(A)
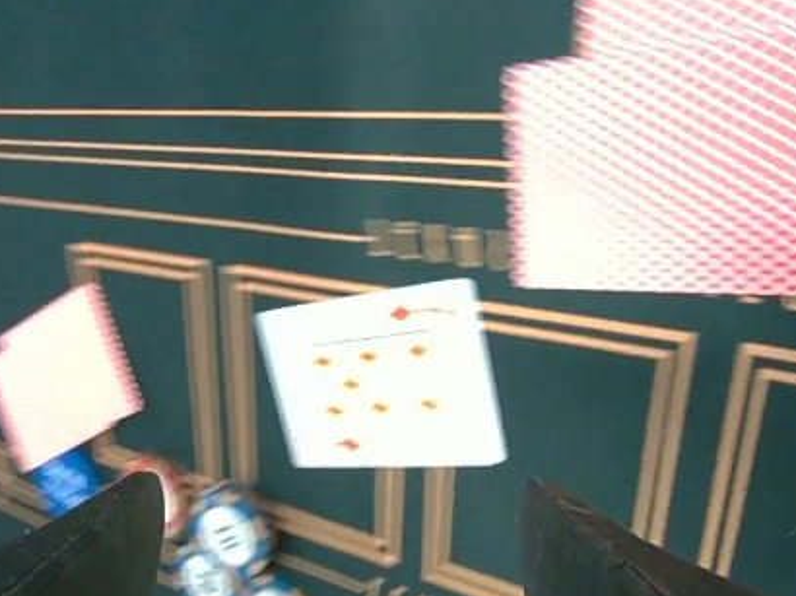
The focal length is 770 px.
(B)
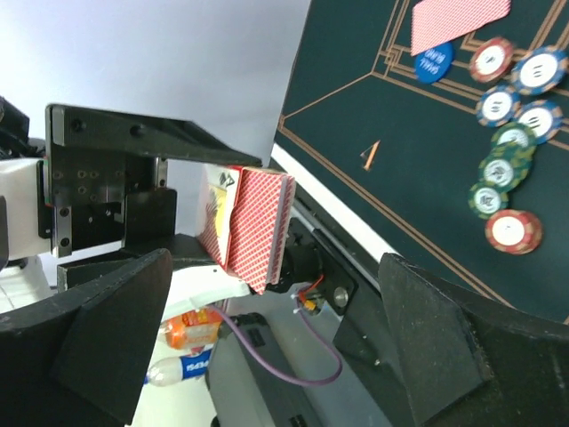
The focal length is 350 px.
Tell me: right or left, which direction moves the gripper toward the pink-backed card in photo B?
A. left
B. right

B

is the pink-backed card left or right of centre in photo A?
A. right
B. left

B

